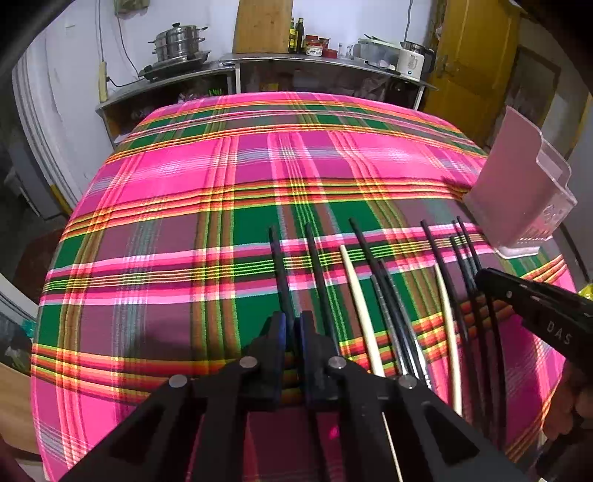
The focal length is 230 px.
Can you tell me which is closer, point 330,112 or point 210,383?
point 210,383

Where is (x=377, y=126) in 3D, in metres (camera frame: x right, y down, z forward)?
(0.132, -0.209, 0.299)

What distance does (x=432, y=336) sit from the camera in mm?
127

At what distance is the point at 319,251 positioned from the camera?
0.158m

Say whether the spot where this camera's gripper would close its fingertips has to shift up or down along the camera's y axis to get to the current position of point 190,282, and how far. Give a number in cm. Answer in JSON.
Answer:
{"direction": "up", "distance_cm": 2.0}

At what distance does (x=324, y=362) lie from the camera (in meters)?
0.075

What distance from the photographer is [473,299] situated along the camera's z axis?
143mm

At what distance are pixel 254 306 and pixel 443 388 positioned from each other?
0.446 feet

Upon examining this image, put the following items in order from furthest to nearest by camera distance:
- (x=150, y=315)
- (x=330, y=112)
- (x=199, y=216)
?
(x=330, y=112) > (x=199, y=216) > (x=150, y=315)

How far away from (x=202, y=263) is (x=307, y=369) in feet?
0.351

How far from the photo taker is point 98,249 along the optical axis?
5.70 inches

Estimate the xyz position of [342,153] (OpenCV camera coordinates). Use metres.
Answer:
(0.055, -0.121, 0.236)

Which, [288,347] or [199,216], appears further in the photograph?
[199,216]

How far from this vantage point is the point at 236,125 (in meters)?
0.268

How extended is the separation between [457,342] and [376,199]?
0.459 ft

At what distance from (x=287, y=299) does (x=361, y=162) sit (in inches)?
6.96

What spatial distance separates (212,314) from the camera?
128mm

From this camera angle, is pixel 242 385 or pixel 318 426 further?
pixel 318 426

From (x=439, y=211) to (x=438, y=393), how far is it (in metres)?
0.171

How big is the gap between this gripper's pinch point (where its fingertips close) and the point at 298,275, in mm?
30

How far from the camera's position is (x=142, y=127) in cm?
28.9

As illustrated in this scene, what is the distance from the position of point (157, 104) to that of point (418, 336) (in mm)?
1386

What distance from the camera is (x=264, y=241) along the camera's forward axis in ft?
0.524

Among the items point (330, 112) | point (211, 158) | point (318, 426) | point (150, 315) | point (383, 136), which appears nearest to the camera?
point (318, 426)

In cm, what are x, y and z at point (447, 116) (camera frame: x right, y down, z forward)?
(107.9, -100.1, 108.6)

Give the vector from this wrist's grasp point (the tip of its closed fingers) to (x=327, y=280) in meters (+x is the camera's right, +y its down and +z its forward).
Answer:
(0.022, -0.021, 0.016)

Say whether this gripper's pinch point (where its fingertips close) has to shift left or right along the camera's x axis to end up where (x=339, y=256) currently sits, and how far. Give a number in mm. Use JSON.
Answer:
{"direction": "right", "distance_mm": 32}
